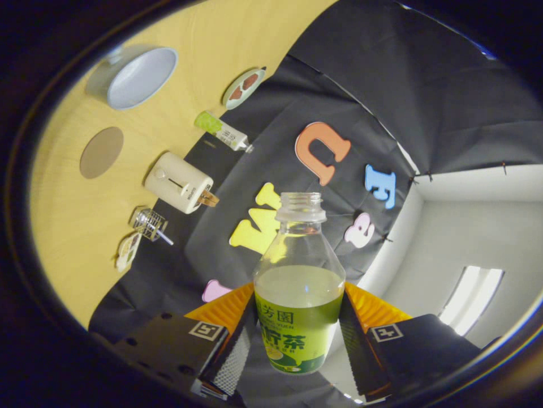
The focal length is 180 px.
the uncapped bottle at (298, 283) depth from viewpoint = 95 mm
estimated depth of the surface at (376, 273) = 1225 mm
point-to-point distance the uncapped bottle at (298, 283)–the surface at (218, 131) = 541 mm
more distant of the surface at (195, 219) / the surface at (224, 310) = the surface at (195, 219)
